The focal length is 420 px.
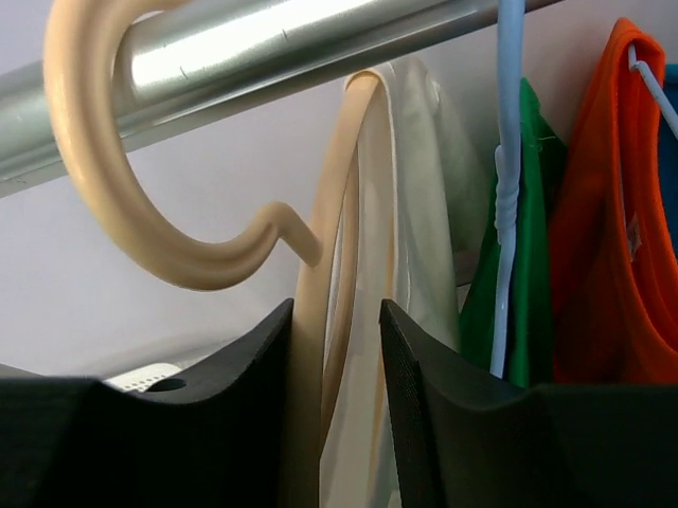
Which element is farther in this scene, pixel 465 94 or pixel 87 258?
pixel 87 258

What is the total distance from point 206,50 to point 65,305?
516mm

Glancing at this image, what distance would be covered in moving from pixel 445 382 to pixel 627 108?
24.1 cm

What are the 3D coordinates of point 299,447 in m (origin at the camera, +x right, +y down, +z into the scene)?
(-0.012, 0.052, 0.112)

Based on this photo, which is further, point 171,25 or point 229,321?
point 229,321

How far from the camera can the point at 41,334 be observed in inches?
21.38

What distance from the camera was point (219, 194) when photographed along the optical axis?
384mm

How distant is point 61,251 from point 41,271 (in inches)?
1.80

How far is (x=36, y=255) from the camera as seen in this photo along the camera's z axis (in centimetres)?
41.2

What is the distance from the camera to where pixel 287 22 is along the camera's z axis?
0.091m

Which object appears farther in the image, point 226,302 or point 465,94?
point 226,302

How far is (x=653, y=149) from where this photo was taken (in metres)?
0.216

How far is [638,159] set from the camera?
0.726ft

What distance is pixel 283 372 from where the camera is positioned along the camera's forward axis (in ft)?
0.381

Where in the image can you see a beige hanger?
(316, 360)

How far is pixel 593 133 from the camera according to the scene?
0.269 meters

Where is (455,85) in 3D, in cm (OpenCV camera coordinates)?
(8.7, -13.5, 32.4)

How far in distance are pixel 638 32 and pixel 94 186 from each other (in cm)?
28.8
